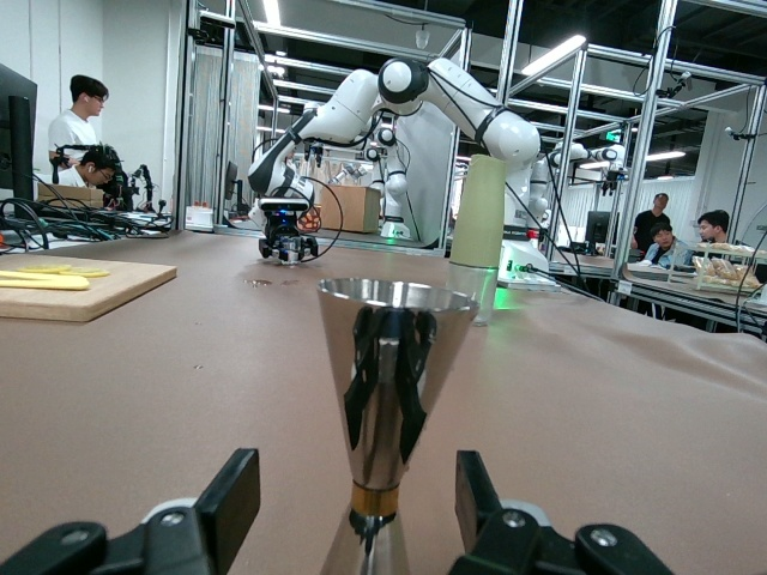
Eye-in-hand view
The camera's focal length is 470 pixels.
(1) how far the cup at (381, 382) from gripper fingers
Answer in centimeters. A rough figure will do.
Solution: approx 6 centimeters
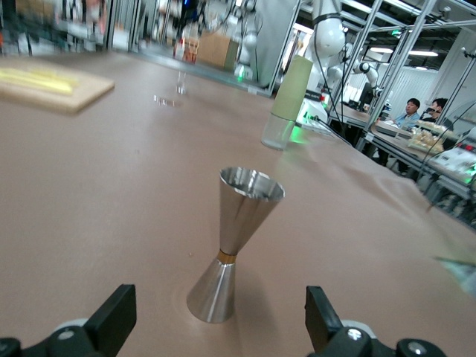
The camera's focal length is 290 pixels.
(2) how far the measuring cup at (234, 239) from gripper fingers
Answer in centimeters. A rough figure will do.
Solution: approx 6 centimeters
